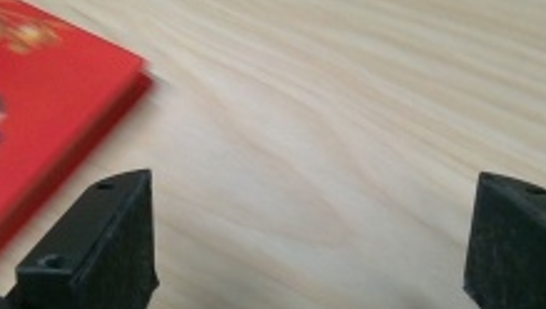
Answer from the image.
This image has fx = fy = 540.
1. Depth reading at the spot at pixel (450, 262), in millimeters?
121 mm
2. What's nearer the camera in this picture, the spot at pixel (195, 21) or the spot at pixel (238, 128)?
the spot at pixel (238, 128)
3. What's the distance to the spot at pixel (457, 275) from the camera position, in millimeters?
119 mm
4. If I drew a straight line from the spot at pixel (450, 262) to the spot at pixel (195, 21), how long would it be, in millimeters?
99 mm
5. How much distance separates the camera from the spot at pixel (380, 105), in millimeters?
145 mm
